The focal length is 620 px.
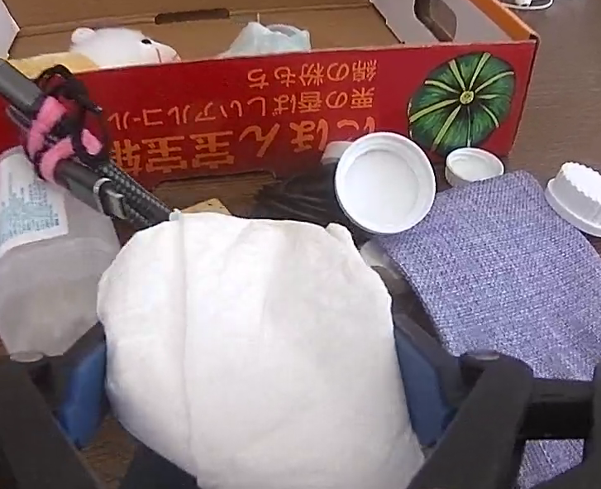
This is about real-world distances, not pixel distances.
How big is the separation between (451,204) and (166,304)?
0.583 feet

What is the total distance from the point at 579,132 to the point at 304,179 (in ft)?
0.621

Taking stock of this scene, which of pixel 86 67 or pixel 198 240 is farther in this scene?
pixel 86 67

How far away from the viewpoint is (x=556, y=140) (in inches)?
13.63

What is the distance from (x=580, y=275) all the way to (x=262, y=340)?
0.182 metres

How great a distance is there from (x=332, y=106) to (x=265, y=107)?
3.2cm

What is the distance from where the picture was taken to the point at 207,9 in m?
0.461

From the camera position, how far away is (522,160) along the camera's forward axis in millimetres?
329

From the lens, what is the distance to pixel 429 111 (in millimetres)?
296

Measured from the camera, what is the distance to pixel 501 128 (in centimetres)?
31.4

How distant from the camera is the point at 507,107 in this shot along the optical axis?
304 mm

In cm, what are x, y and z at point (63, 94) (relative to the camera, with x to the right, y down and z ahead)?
(-7.8, -4.8, 18.9)

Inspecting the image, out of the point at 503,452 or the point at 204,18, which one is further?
the point at 204,18

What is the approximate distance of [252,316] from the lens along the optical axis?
129 mm

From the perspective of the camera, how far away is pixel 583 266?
0.835 feet

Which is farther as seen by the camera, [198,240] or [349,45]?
[349,45]

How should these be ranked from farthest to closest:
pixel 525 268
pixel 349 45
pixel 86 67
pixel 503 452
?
pixel 349 45 → pixel 86 67 → pixel 525 268 → pixel 503 452

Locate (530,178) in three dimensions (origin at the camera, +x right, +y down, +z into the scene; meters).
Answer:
(0.116, -0.031, 0.295)

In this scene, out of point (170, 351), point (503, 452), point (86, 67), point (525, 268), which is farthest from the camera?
point (86, 67)

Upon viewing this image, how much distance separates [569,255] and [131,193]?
0.189 meters

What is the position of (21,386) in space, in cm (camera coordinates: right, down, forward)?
(-4.3, 2.3, 8.9)

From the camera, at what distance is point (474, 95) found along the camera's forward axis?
0.965 feet

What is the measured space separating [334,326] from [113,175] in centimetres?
10.2
